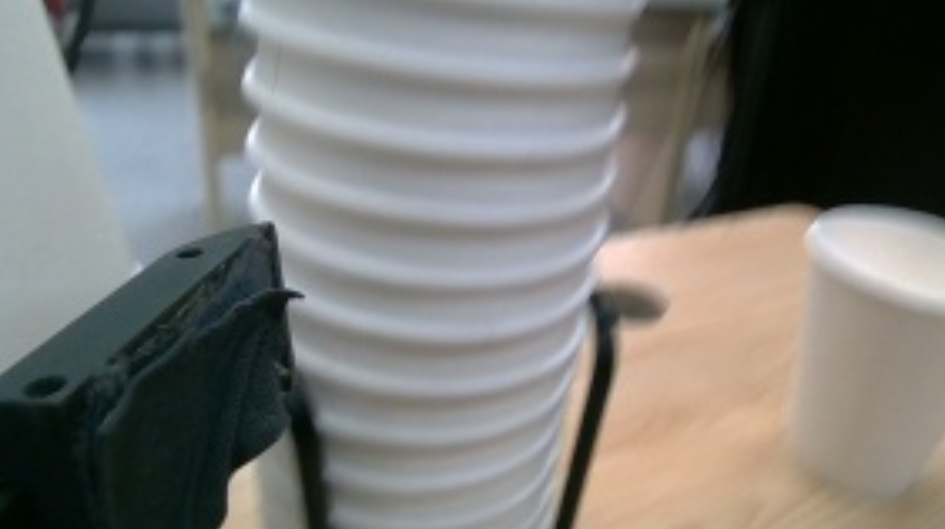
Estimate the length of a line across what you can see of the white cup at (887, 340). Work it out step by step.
Actual span ~ 12.9 cm
Edge pixels: (850, 488), (919, 215)
Apparent span = sqrt((919 - 850)**2 + (488 - 215)**2) = 282 px
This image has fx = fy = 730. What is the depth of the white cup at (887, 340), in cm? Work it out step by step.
Distance = focal length * actual span / apparent span = 730 * 12.9 / 282 = 33.4 cm
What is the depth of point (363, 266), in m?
0.146
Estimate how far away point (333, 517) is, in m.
0.174
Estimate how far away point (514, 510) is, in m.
0.192
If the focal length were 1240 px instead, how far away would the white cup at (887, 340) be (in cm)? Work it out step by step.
Distance = focal length * actual span / apparent span = 1240 * 12.9 / 282 = 56.7 cm
